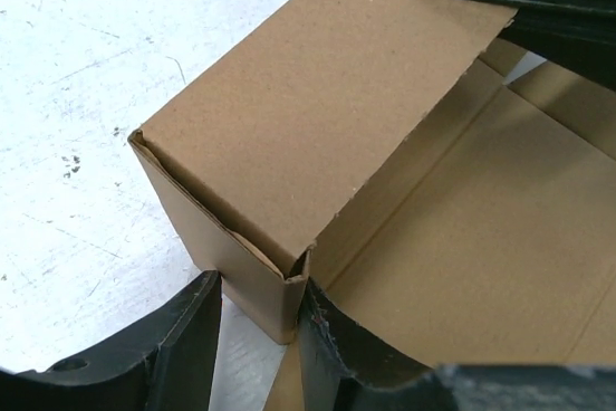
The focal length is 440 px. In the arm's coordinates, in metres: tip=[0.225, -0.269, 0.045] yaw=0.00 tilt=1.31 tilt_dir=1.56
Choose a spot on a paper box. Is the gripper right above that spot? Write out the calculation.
Paper box: at (362, 155)
Spot straight below the gripper: (257, 284)
Error right in the picture ≈ 0.022 m
Error up in the picture ≈ 0.012 m
Picture right, in the arm's axes = (cos(yaw), sin(yaw)) = (cos(0.00), sin(0.00)) = (1.000, 0.000)
Picture up, in the arm's axes = (-sin(yaw), cos(yaw)) = (0.000, 1.000)
Move = error right × picture right + error up × picture up = 0.022 × (1.000, 0.000) + 0.012 × (0.000, 1.000) = (0.022, 0.012) m
New position = tip + move = (0.225, -0.269) + (0.022, 0.012) = (0.247, -0.257) m
Length of the move = √(0.022² + 0.012²) = 0.025 m
Lined up (within 0.02 m)? 0.025 ≥ 0.02, so no
